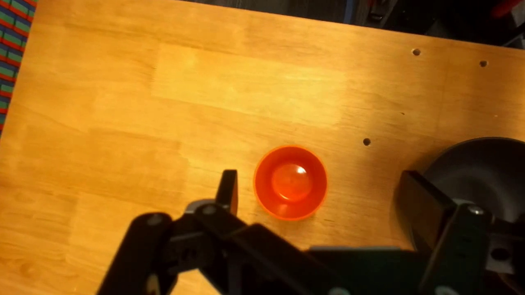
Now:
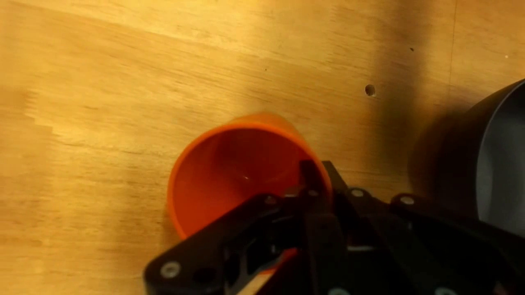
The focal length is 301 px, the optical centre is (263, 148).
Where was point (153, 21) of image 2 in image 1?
[236, 105]
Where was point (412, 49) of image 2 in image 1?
[403, 113]
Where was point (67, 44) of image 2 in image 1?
[197, 118]
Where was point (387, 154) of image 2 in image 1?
[376, 185]
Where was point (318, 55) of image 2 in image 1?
[330, 120]
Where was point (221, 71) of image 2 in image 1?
[269, 130]
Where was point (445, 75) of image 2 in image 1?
[431, 131]
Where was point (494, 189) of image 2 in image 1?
hidden
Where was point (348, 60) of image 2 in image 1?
[351, 122]
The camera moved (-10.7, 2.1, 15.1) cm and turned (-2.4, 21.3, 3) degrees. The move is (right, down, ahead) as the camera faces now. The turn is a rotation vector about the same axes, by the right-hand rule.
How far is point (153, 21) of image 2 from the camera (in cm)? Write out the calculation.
Match in image 1: (236, 105)
Lens distortion: small
Without the rotation = (236, 105) rotated by (2.4, -21.3, -3) degrees = (110, 91)
Parallax in y = 91 - 21 = 70 px
Pixels from centre = 91 - 148 = -57 px
Depth = (focal length * move down - pixels from centre * move ahead) / parallax = (301 * 2.1 - (-57) * 15.1) / 70 = (632.1 - (-860.7)) / 70 = 1492.8 / 70 = 21.3 cm
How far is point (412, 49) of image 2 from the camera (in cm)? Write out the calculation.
Match in image 1: (403, 113)
Lens distortion: small
Without the rotation = (403, 113) rotated by (2.4, -21.3, -3) degrees = (281, 100)
Parallax in x = 281 - 412 = -131 px
Pixels from centre = 281 - 263 = 18 px
Depth = (focal length * move right - pixels from centre * move ahead) / parallax = (301 * (-10.7) - 18 * 15.1) / (-131) = (-3220.7 - 271.8) / (-131) = -3492.5 / (-131) = 26.7 cm
